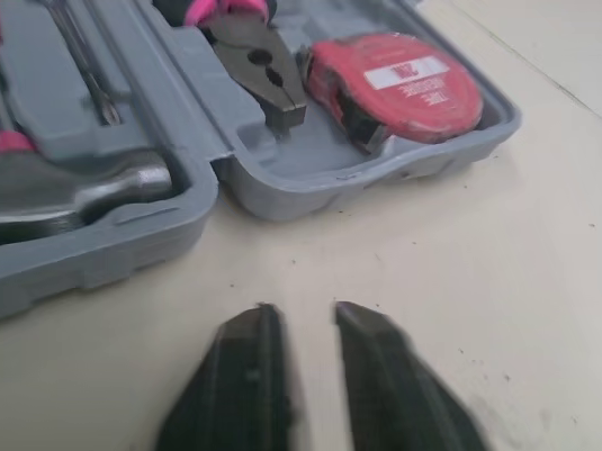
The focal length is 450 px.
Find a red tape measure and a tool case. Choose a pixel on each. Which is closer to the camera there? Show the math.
Red tape measure: at (387, 84), depth ≈ 15.9 cm
Tool case: at (181, 107), depth ≈ 13.8 cm
Depths: 13.8 < 15.9
Closer to the camera: tool case
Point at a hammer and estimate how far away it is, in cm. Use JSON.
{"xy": [21, 197], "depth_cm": 11.0}
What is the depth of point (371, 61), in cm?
16.5
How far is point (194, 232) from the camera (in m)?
0.120
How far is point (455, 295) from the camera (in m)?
0.145
